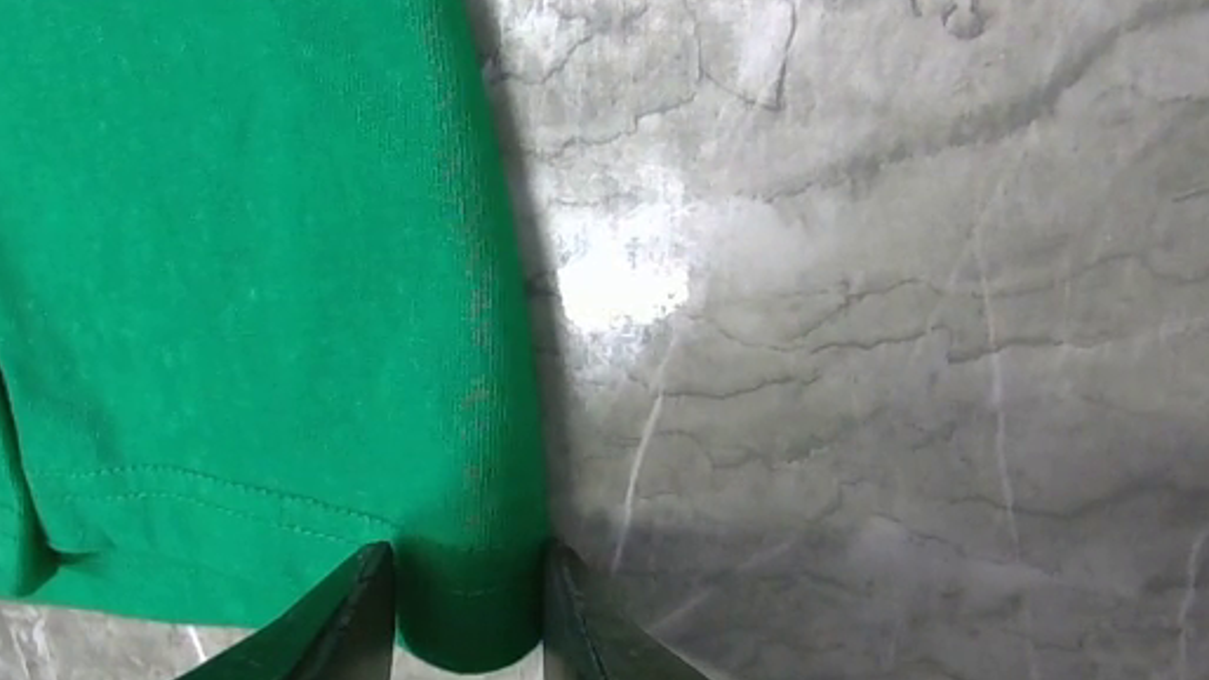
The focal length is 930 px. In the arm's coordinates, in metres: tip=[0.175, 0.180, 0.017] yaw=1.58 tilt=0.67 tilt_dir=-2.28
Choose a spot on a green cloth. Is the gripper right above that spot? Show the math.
Green cloth: pixel (128, 281)
Spot straight below the gripper: (465, 568)
Gap right in the picture ≈ -0.074 m
Gap up in the picture ≈ 0.037 m
Picture right, in the arm's axes = (cos(yaw), sin(yaw)) = (cos(1.58), sin(1.58)) = (-0.009, 1.000)
Picture up, in the arm's axes = (-sin(yaw), cos(yaw)) = (-1.000, -0.009)
Move = gap right · picture right + gap up · picture up = -0.074 · (-0.009, 1.000) + 0.037 · (-1.000, -0.009) = (-0.036, -0.074) m
New position = tip + move = (0.175, 0.180) + (-0.036, -0.074) = (0.139, 0.106) m
Distance to move = √((-0.036)² + (-0.074)²) = 0.082 m
Lined up (within 0.02 m)? 0.082 ≥ 0.02, so no
